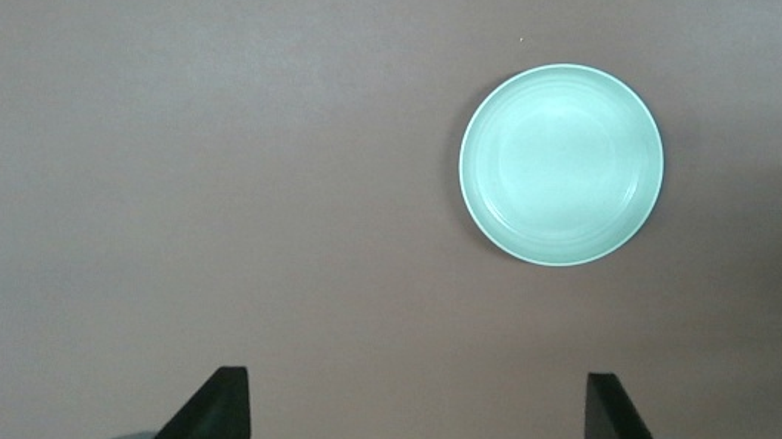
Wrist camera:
Does the pale green plate at 562,148 measure less than 5 in from side to side?
[A] No
[B] Yes
[A]
What's the range from the camera to the pale green plate at 562,148?
[A] 40.1 in
[B] 76.0 in
[C] 21.2 in
[D] 144.0 in
[C]
